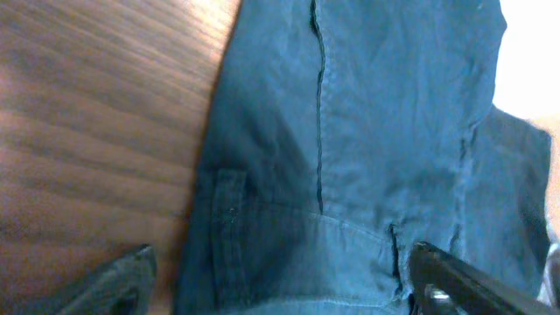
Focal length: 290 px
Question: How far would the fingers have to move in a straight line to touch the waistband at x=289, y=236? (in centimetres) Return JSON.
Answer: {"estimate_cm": 5.3}

